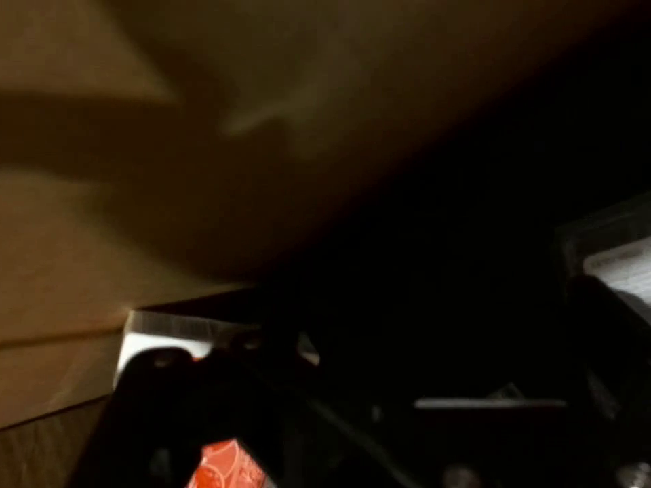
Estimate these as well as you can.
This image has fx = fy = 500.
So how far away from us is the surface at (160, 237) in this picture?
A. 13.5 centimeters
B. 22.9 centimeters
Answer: A.
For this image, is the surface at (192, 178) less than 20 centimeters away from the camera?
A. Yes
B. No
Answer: A.
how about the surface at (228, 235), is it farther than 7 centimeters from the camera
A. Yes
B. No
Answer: A.
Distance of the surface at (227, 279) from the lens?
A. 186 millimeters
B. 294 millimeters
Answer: A.
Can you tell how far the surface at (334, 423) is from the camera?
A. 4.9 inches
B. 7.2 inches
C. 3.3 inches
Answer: C.
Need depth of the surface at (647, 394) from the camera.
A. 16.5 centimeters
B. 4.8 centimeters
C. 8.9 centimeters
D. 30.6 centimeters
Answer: C.
